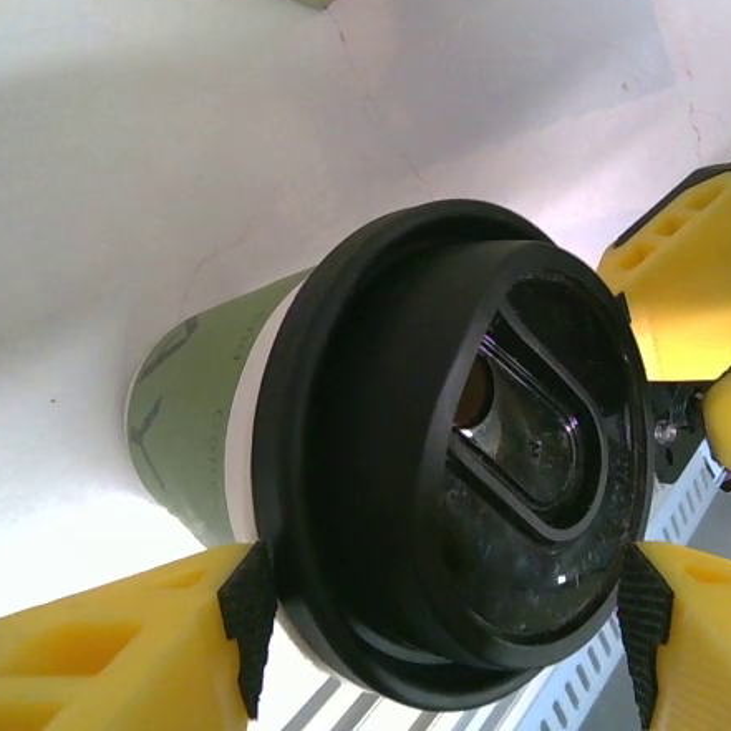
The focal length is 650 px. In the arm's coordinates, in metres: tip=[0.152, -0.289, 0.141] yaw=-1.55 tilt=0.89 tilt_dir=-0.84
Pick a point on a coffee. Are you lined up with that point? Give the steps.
Coffee: pixel (448, 517)
Spot straight below the gripper: (444, 574)
Error right in the picture ≈ 0.002 m
Error up in the picture ≈ 0.007 m
Picture right, in the arm's axes = (cos(yaw), sin(yaw)) = (cos(-1.55), sin(-1.55)) = (0.021, -1.000)
Picture up, in the arm's axes = (-sin(yaw), cos(yaw)) = (1.000, 0.021)
Move = error right × picture right + error up × picture up = 0.002 × (0.021, -1.000) + 0.007 × (1.000, 0.021) = (0.007, -0.002) m
New position = tip + move = (0.152, -0.289) + (0.007, -0.002) = (0.159, -0.291) m
Length of the move = √(0.007² + (-0.002)²) = 0.007 m
Lined up (within 0.02 m)? 0.007 < 0.02, so yes
